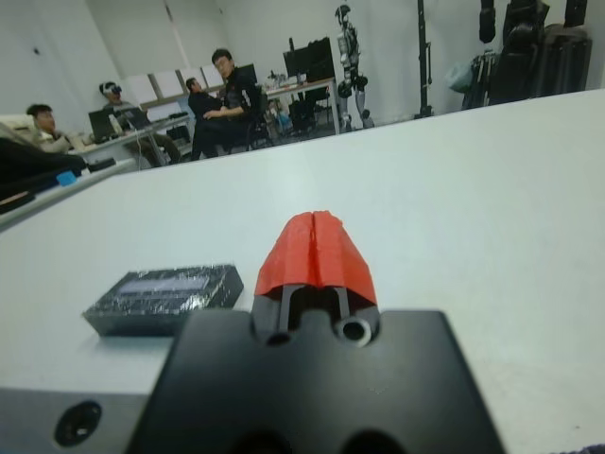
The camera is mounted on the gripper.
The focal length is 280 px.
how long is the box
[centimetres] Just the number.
11.8
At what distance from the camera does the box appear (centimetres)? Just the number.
21.2
